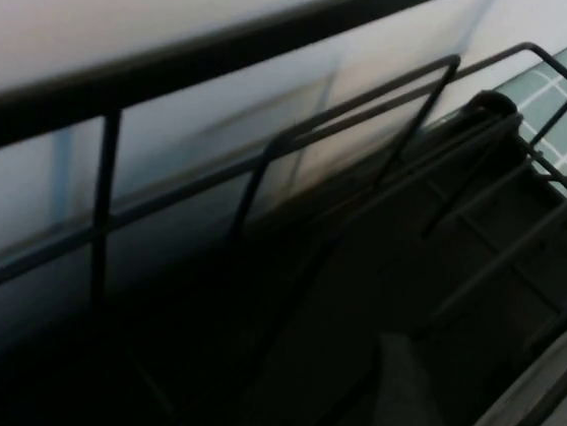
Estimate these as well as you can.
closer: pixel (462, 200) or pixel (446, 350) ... pixel (446, 350)
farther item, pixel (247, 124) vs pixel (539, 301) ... pixel (539, 301)
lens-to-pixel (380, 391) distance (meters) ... 0.088
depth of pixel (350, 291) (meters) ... 0.295
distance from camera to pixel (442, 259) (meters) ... 0.325
